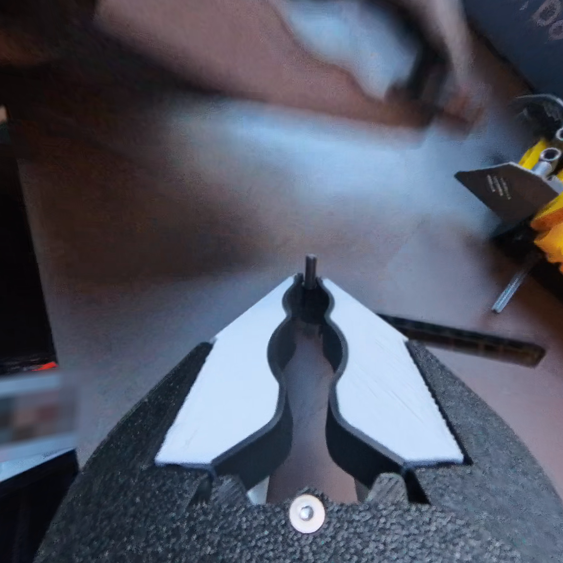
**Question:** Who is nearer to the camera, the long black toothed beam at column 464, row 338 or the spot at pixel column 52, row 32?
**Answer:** The spot at pixel column 52, row 32

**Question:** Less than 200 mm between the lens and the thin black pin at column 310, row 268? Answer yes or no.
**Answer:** Yes

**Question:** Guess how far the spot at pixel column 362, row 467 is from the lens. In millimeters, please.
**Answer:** Roughly 64 mm

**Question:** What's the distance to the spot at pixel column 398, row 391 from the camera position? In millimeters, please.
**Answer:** Roughly 74 mm

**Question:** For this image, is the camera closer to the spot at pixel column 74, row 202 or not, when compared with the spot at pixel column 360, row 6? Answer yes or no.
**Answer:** No

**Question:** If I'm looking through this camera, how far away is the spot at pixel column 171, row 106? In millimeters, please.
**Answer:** Roughly 170 mm

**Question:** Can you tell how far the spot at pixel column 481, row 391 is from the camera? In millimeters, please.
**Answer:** Roughly 150 mm

